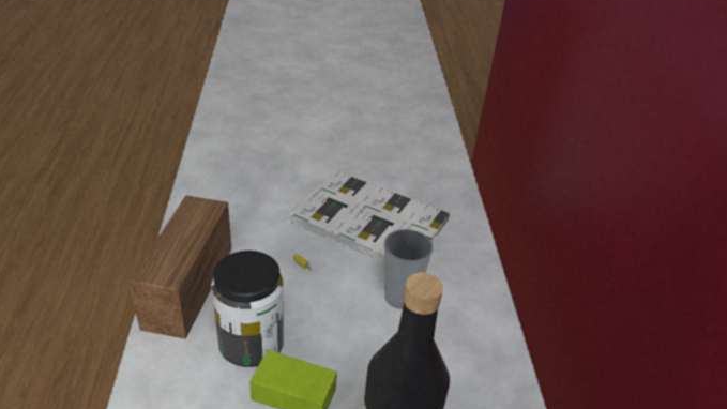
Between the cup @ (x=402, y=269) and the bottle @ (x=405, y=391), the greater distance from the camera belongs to the cup.
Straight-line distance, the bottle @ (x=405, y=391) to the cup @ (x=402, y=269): 303 mm.
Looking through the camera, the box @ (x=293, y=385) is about 745 mm away.
